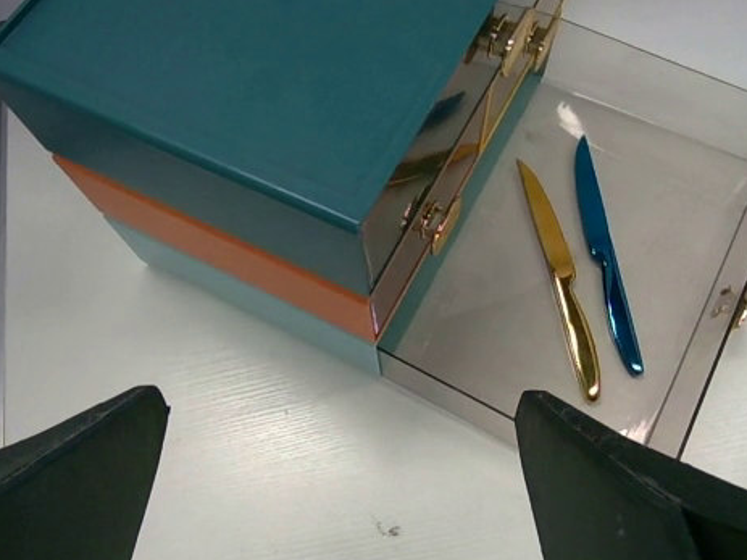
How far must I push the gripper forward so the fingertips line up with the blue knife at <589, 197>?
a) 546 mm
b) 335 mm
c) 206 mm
b
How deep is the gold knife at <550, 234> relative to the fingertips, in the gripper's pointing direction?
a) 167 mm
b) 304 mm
b
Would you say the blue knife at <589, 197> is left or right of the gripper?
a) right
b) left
a
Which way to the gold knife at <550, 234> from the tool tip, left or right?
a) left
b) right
b
